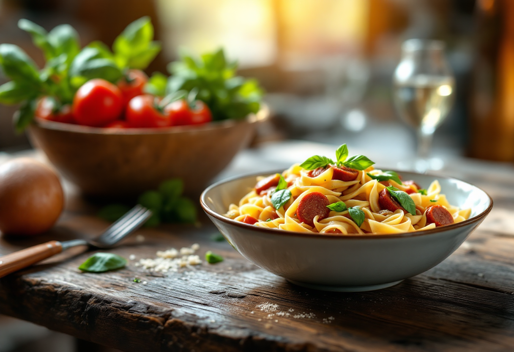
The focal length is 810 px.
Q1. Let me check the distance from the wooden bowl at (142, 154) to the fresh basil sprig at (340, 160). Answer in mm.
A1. 267 millimeters

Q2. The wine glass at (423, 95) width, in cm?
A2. 7.2 centimeters

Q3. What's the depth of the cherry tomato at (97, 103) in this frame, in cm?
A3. 86.5 centimeters

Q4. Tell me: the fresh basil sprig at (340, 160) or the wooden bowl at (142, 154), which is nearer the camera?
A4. the fresh basil sprig

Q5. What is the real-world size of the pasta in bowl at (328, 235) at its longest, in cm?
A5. 20.9 centimeters

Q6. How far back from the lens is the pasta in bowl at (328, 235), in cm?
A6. 58.3 centimeters

